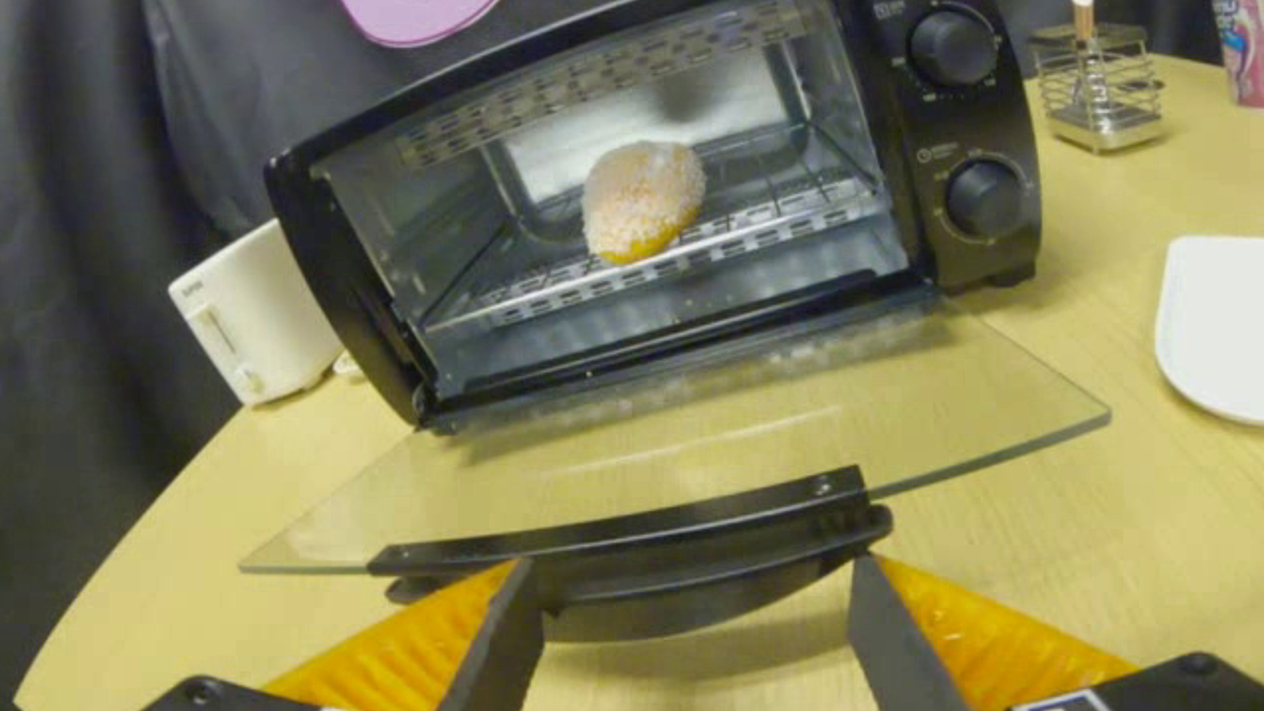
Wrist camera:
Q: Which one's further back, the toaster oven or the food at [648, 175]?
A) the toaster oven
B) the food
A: B) the food
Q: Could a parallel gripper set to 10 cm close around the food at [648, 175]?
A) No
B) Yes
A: B) Yes
